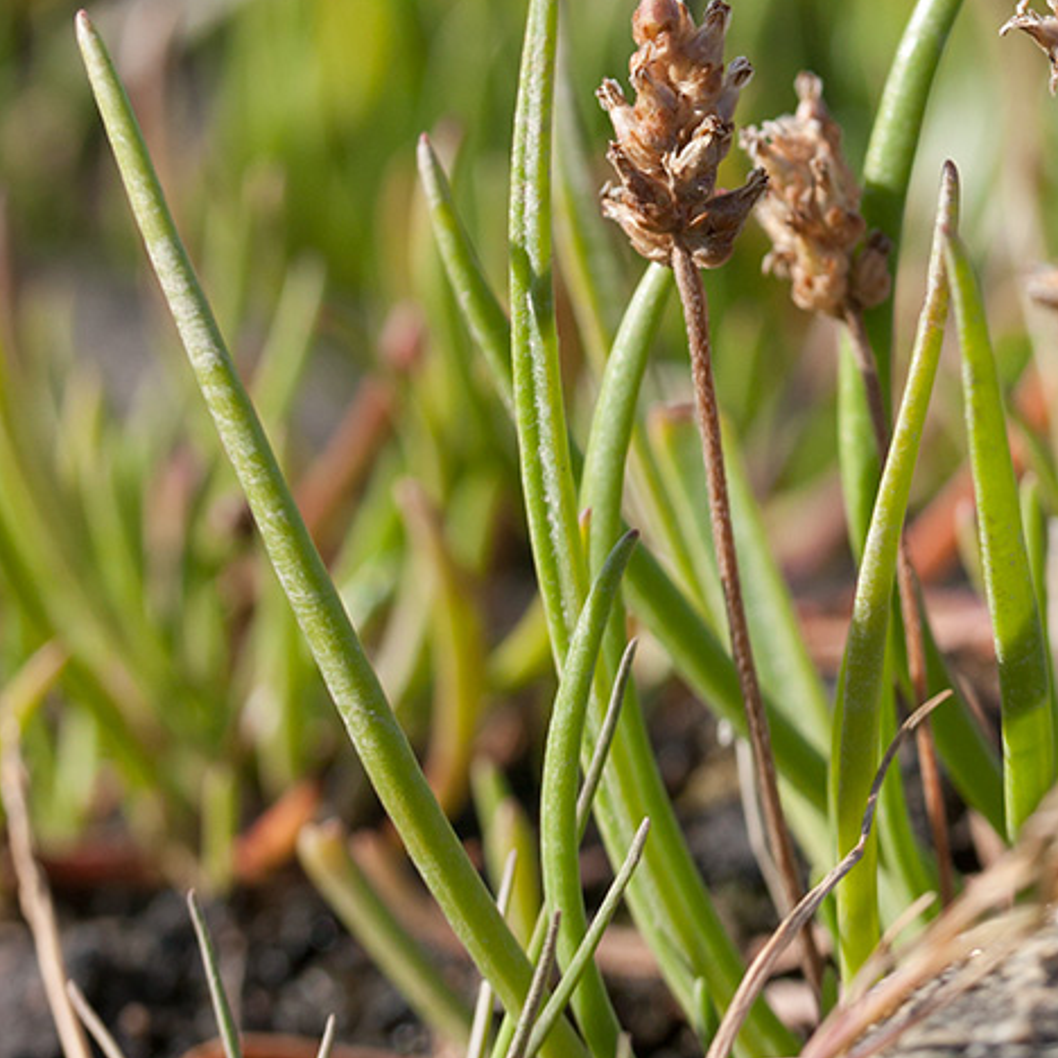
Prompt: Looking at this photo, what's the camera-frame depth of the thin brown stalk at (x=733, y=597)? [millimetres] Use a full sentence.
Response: From where the picture was taken, the thin brown stalk at (x=733, y=597) is about 145 millimetres away.

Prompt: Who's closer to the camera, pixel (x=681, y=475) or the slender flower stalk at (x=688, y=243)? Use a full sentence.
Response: In this photo, of pixel (x=681, y=475) and the slender flower stalk at (x=688, y=243), the one closer to the camera is the slender flower stalk at (x=688, y=243).

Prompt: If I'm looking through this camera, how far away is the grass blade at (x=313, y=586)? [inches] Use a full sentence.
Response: Measured from the camera, the grass blade at (x=313, y=586) is 5.4 inches away.

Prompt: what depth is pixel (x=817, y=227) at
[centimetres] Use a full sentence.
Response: The distance between the lens and pixel (x=817, y=227) is 14.1 centimetres.

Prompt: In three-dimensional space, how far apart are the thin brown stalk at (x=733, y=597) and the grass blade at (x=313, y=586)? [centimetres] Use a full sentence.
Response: Between the thin brown stalk at (x=733, y=597) and the grass blade at (x=313, y=586), the distance is 2.1 centimetres.

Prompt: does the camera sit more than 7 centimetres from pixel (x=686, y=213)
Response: yes

